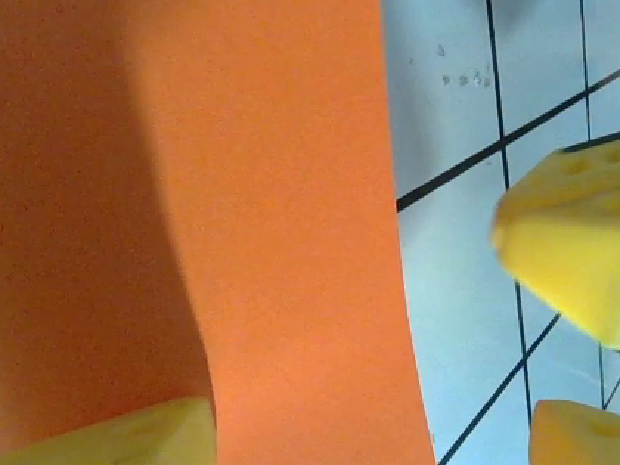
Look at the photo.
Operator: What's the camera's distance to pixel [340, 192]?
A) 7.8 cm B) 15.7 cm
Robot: B
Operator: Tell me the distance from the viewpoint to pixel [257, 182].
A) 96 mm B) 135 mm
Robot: B
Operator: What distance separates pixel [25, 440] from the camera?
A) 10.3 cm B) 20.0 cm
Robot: A
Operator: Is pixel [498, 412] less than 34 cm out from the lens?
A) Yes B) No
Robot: A
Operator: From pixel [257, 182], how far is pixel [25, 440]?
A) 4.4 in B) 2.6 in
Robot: B
